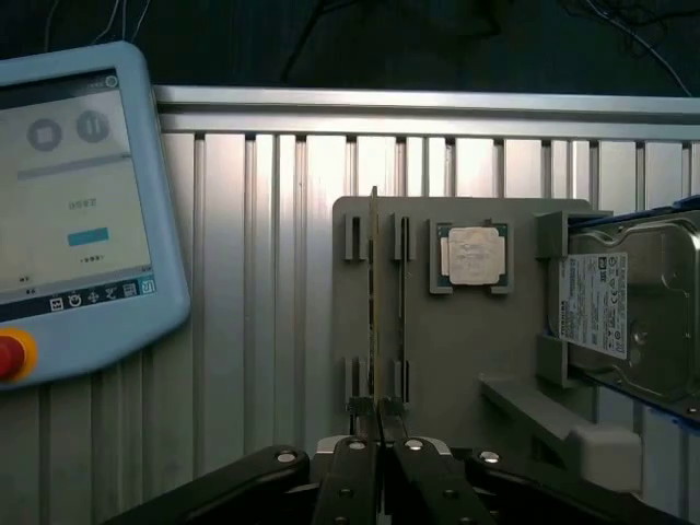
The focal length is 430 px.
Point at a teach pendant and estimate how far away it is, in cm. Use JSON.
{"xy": [78, 219], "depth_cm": 30.2}
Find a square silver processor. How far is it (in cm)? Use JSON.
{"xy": [474, 255], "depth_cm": 32.3}
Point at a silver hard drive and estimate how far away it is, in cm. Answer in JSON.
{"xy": [634, 317], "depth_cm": 23.6}
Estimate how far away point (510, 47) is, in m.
1.19
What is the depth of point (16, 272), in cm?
29.9
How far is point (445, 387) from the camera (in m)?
0.34
